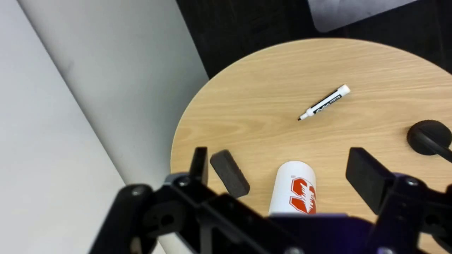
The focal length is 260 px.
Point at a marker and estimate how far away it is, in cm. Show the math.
Location: (325, 102)
Endpoints: (298, 119), (348, 87)
Apparent size = √((348 − 298)² + (119 − 87)²) = 59 px
Real size ≈ 11.7 cm
Depth = focal length × real size ÷ apparent size = 260 × 11.7 ÷ 59 = 51.6 cm
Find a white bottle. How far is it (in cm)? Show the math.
Location: (293, 191)
Endpoints: (273, 187), (315, 187)
Apparent size = 315 − 273 = 42 px
Real size ≈ 8.8 cm
Depth = focal length × real size ÷ apparent size = 260 × 8.8 ÷ 42 = 54.5 cm
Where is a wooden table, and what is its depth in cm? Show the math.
Location: (247, 95)
Endpoints: (180, 120), (406, 132)
Apparent size = √((406 − 180)² + (132 − 120)²) = 226 px
Real size ≈ 49.6 cm
Depth = focal length × real size ÷ apparent size = 260 × 49.6 ÷ 226 = 57.1 cm
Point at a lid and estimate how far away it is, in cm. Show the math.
Location: (427, 137)
Endpoints: (427, 155), (437, 121)
Apparent size = √((437 − 427)² + (155 − 121)²) = 35 px
Real size ≈ 6.9 cm
Depth = focal length × real size ÷ apparent size = 260 × 6.9 ÷ 35 = 51.3 cm
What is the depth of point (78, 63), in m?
0.633
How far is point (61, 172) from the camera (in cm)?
51.8
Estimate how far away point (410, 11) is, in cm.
103.9
